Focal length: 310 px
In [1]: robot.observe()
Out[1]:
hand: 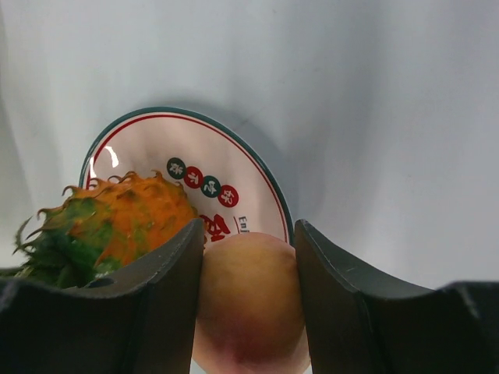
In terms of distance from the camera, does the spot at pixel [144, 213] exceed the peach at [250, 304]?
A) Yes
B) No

A

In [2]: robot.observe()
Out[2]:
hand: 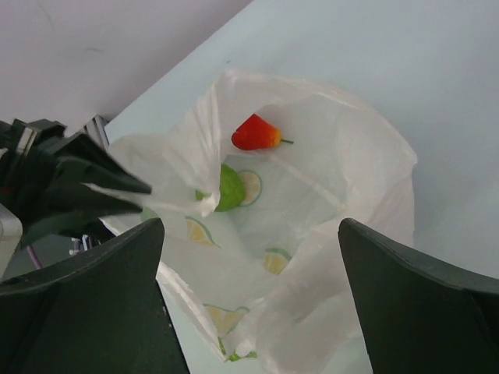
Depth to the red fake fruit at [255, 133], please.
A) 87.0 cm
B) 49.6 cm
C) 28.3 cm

B

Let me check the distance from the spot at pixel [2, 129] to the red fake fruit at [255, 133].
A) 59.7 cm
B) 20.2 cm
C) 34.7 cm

C

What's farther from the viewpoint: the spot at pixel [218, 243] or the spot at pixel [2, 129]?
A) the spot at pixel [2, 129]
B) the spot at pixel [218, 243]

B

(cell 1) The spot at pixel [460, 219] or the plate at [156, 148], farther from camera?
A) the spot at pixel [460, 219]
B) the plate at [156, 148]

B

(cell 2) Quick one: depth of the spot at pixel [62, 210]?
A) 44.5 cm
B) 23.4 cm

B

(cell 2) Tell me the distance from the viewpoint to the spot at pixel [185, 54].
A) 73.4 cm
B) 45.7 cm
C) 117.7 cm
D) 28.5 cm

A

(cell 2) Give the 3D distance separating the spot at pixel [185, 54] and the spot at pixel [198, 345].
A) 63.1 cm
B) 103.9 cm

A

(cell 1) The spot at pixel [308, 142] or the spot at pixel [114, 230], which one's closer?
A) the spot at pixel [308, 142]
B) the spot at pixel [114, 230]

B

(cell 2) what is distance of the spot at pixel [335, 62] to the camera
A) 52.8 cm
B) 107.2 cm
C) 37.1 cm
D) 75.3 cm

A

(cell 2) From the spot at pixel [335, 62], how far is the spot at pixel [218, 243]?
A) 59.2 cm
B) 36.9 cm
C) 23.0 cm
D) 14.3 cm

B

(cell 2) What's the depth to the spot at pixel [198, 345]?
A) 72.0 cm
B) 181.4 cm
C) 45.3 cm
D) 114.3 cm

C

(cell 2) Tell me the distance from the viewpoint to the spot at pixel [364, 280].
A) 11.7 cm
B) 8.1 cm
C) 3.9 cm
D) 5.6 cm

A

